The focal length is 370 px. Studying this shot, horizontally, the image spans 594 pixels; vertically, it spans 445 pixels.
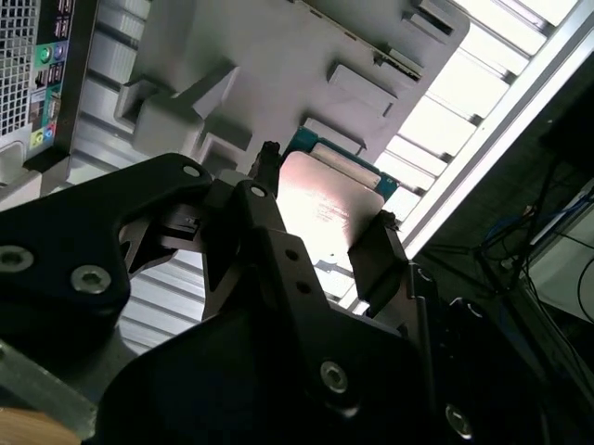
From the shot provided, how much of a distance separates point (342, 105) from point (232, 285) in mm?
248

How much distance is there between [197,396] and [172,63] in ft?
0.978

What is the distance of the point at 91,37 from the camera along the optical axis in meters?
0.276

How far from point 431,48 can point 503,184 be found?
115.8 centimetres

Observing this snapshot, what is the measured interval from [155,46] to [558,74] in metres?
0.324

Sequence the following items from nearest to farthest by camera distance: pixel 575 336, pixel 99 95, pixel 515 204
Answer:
pixel 99 95
pixel 515 204
pixel 575 336

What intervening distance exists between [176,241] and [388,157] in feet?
0.886

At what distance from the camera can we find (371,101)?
11.63 inches

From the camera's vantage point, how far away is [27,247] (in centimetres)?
6.2

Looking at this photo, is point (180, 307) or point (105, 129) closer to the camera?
point (105, 129)

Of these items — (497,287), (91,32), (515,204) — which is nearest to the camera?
(91,32)

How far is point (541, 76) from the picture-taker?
0.295 meters

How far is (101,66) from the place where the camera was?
0.999ft

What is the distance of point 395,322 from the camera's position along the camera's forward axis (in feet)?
0.336

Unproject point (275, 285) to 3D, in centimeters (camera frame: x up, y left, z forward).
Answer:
(-1.3, 0.4, 7.6)

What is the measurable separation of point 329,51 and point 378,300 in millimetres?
226

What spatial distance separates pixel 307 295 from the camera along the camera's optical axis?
0.248 ft

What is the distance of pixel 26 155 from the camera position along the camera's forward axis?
11.45 inches

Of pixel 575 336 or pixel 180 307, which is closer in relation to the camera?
pixel 180 307

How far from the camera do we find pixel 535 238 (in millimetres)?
1096

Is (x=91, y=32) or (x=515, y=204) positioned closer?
(x=91, y=32)

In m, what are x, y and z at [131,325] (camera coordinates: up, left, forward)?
(-0.136, 0.211, 0.471)

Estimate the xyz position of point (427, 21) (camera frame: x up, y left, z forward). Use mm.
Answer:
(138, -91, 253)
